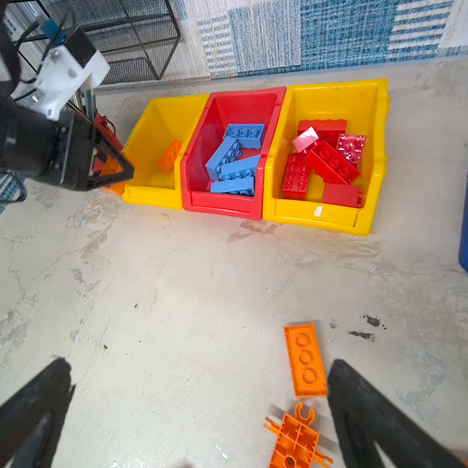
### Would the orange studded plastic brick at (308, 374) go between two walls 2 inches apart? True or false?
true

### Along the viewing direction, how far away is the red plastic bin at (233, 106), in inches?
17 inches or so.

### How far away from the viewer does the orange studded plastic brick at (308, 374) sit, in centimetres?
Roughly 27 centimetres.

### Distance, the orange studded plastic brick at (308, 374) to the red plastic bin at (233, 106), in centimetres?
I get 36 centimetres.

